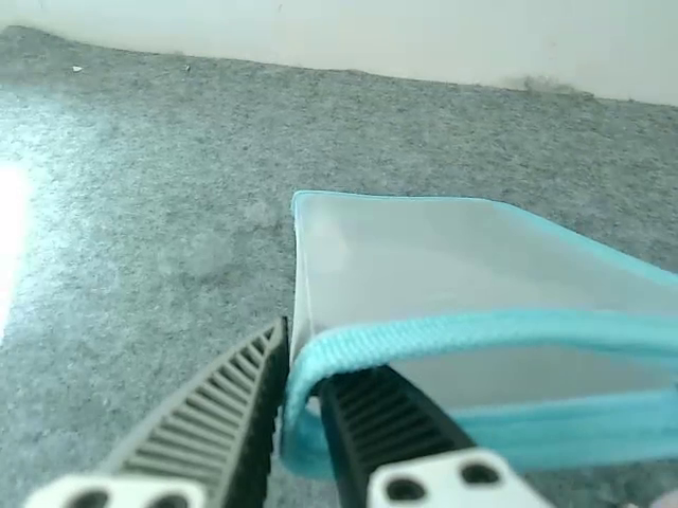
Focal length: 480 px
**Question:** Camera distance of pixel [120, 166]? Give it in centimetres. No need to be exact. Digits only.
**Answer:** 34

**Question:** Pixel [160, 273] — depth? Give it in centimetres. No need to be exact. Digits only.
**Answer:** 28

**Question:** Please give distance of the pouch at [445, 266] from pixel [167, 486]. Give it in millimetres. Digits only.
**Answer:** 200

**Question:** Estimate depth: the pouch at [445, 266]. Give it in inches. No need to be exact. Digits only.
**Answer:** 10

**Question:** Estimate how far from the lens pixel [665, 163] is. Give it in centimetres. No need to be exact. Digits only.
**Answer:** 35

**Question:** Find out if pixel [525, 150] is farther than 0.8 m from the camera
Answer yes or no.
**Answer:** no

